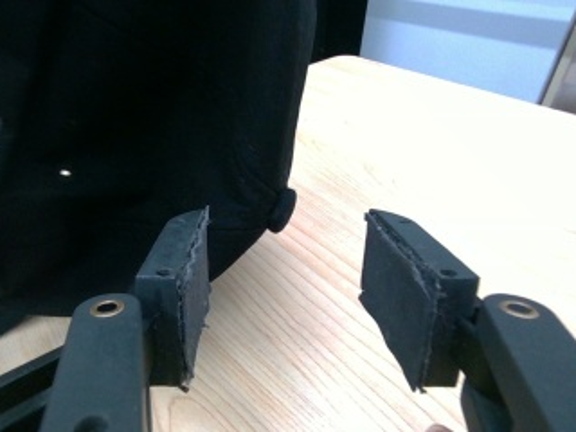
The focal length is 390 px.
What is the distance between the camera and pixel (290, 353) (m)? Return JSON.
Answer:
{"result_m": 0.203}
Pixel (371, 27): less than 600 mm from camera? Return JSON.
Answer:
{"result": false}
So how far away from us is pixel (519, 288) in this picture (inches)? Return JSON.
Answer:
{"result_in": 9.5}
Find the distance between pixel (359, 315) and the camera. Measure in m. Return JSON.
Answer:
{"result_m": 0.222}
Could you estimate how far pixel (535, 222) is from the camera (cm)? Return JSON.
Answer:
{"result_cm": 28.9}
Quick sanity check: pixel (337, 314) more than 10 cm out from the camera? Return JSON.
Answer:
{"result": true}
